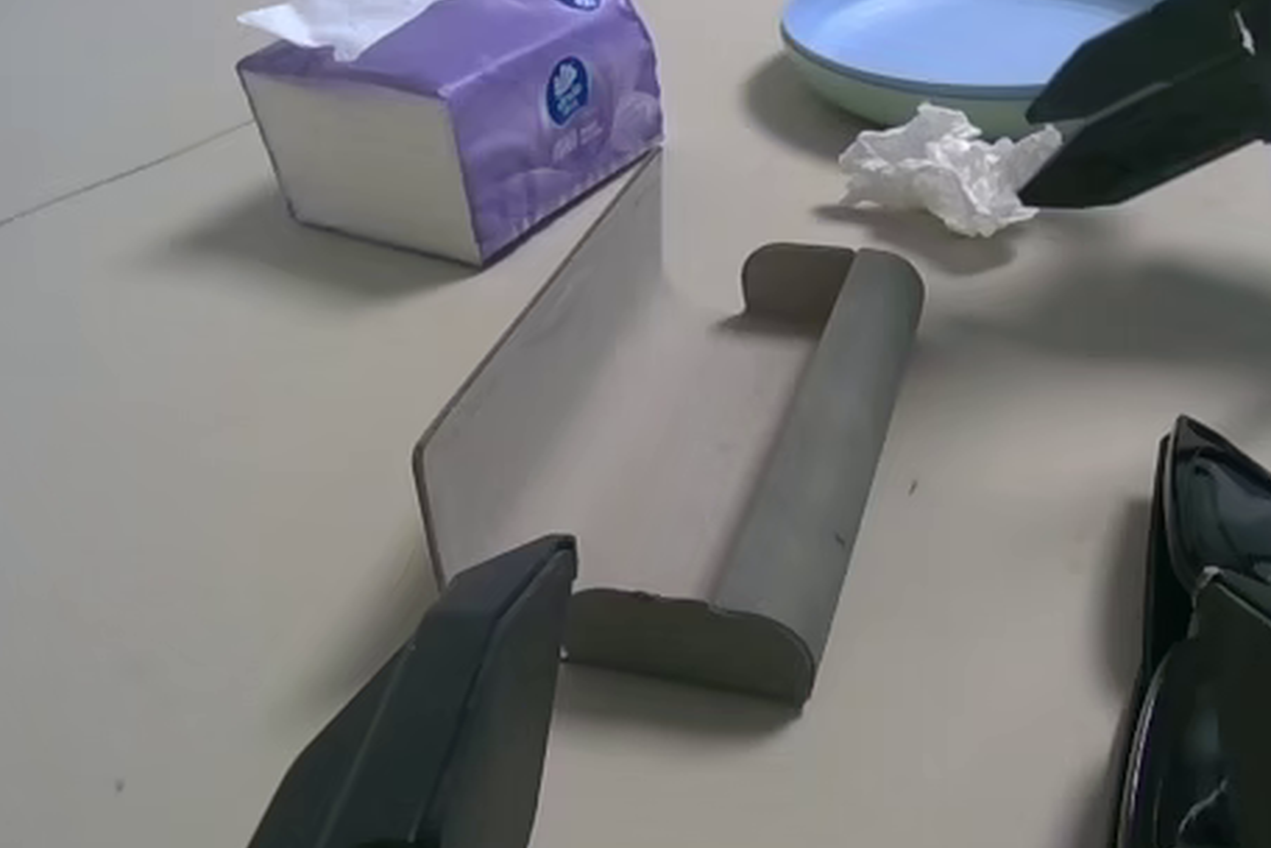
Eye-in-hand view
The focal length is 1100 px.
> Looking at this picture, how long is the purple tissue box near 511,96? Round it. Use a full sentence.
At its longest, the purple tissue box near 511,96 measures roughly 15 cm.
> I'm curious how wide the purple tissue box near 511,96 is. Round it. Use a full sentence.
Measured across, the purple tissue box near 511,96 comes to 9 cm.
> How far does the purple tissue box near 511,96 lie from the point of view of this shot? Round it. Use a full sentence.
The estimated depth of the purple tissue box near 511,96 from the camera is 37 cm.
